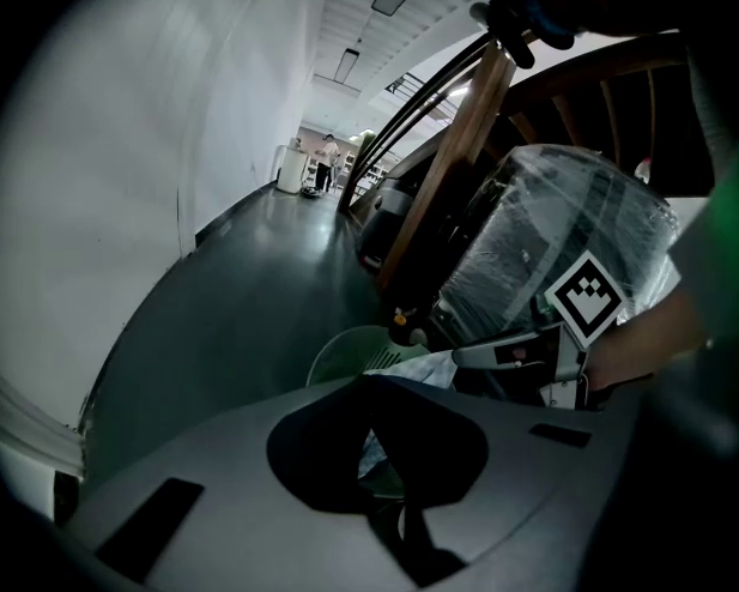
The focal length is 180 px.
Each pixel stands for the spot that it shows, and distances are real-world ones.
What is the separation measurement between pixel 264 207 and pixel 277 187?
1.39 m

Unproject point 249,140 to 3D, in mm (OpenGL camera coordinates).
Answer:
(-1017, 1314, -1061)

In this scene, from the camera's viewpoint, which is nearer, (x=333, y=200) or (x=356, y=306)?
(x=356, y=306)

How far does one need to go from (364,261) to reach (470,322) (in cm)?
98.7

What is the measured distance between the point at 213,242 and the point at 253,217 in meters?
0.61

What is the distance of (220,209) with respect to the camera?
1.01 metres

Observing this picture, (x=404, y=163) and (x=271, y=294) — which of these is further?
(x=404, y=163)

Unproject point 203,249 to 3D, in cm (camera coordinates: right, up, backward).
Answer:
(-95.8, 25.8, -80.0)

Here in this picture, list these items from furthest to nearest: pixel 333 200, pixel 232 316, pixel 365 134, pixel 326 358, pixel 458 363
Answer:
pixel 333 200
pixel 365 134
pixel 232 316
pixel 326 358
pixel 458 363

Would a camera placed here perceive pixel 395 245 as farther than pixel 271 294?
Yes

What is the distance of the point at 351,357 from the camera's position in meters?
0.48

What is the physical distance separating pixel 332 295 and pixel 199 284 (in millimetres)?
660

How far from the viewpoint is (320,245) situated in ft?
4.66

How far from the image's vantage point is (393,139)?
138.7cm

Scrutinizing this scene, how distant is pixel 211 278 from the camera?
2.271ft

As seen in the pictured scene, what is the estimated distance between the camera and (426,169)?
1.19 metres

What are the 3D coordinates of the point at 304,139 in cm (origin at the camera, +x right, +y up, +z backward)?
(-207.9, 504.3, -450.8)

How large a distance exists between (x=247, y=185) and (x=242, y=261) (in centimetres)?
121.3

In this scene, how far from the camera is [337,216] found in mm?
2403

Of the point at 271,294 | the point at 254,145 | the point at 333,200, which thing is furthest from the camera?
the point at 333,200

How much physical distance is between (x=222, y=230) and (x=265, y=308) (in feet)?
2.76

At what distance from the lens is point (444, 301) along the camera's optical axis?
0.72 m

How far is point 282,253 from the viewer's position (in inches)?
43.55
